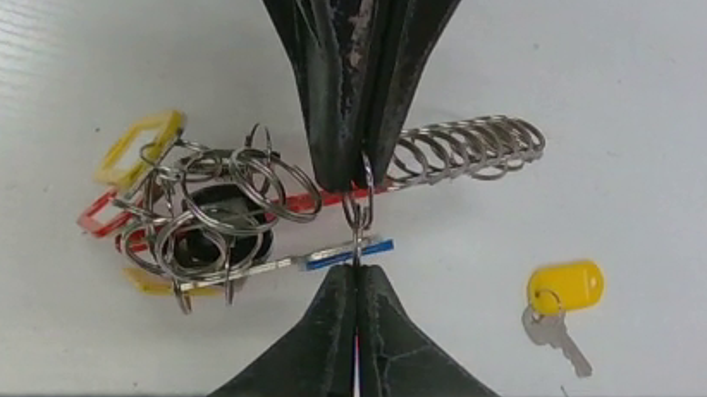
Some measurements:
The gap between the jaw tips and the yellow tag at (122, 165) is about 11.5 centimeters.
Projected onto the approach axis, the distance from the fingertips to the yellow-tagged key at (570, 286) comes to 8.8 centimeters.
Aligning the TCP with the yellow-tagged key at (570, 286) requires a shift to the right.
